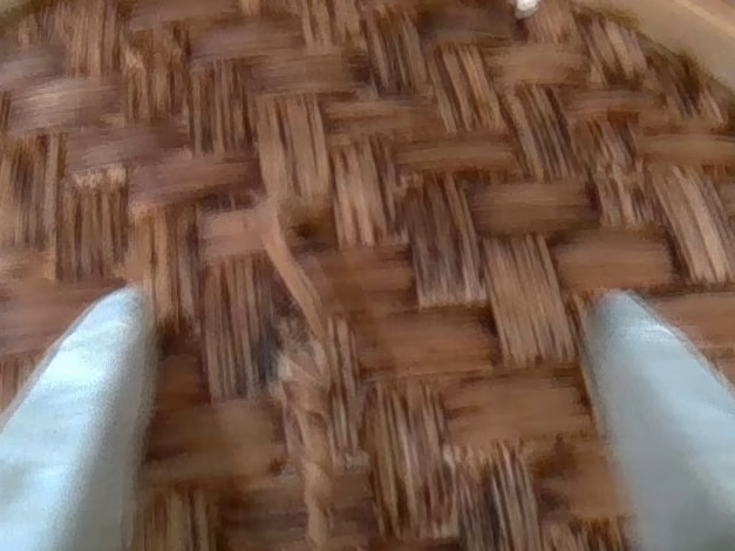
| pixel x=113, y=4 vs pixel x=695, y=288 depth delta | 0.9 inches. |
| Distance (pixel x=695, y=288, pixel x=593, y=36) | 2.4 inches. |
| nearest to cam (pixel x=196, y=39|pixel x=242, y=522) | Pixel x=242, y=522. |
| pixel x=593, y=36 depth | 6.6 inches. |
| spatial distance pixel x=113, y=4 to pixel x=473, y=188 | 3.5 inches. |
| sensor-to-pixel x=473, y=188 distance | 5.9 inches. |
